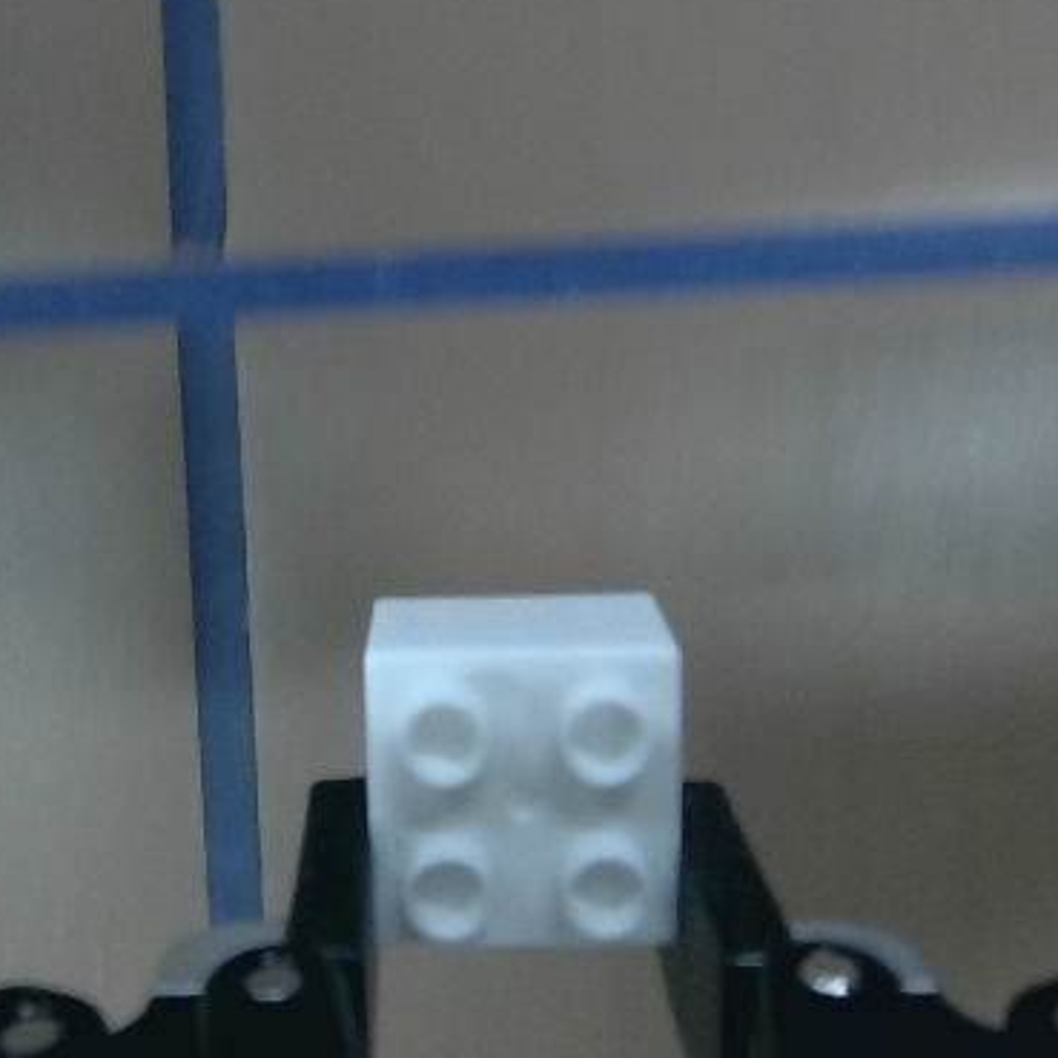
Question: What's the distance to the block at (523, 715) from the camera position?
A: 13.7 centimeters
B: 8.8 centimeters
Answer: A: 13.7 centimeters

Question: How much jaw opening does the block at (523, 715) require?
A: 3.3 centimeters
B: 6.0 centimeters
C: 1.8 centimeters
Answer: A: 3.3 centimeters

